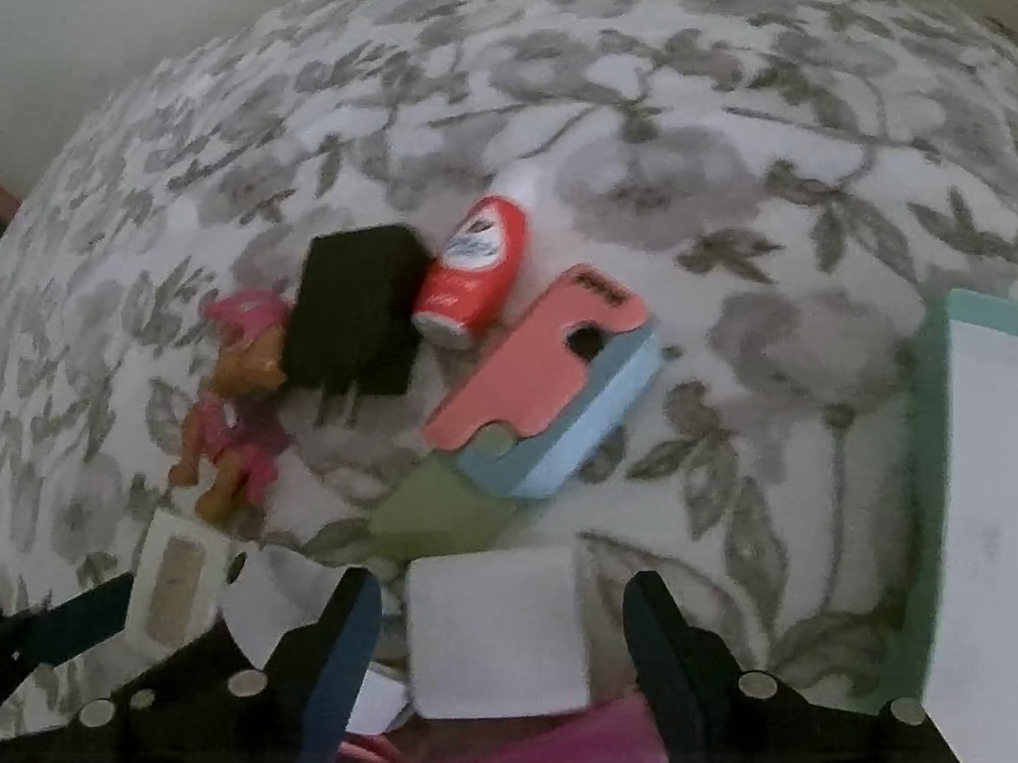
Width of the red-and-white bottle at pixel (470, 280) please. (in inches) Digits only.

1.0

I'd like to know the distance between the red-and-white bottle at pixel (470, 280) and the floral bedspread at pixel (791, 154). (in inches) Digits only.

5.2

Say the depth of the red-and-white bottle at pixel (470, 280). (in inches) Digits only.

6.4

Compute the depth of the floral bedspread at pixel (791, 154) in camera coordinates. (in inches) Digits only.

6.3

